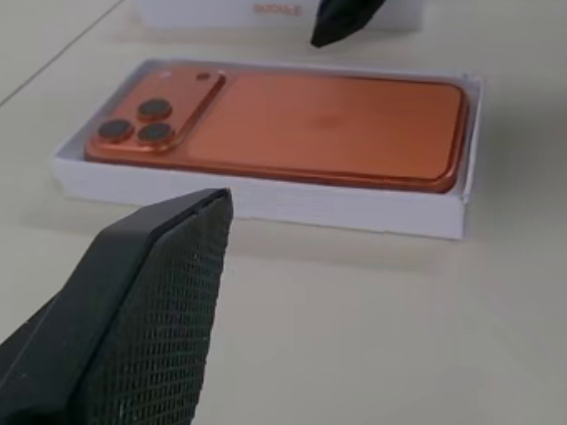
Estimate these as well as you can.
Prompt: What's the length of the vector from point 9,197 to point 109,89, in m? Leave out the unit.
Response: 0.090

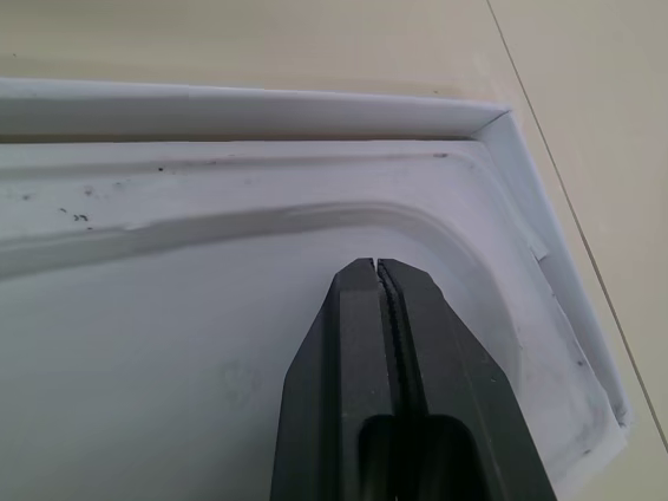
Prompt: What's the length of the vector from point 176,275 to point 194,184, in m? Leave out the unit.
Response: 0.018

